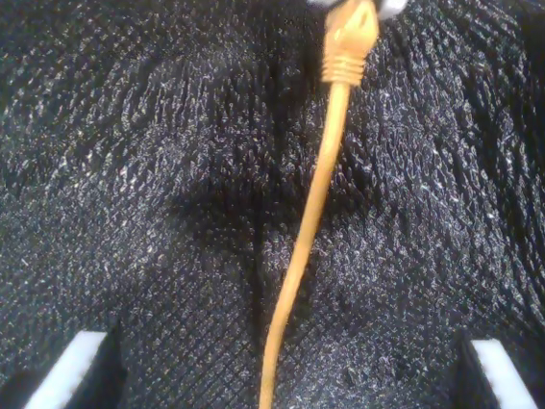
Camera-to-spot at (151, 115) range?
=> about 45.1 cm
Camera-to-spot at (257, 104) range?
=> about 45.4 cm
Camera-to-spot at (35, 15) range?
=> about 46.1 cm
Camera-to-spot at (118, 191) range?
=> about 44.0 cm
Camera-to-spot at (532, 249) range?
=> about 44.2 cm
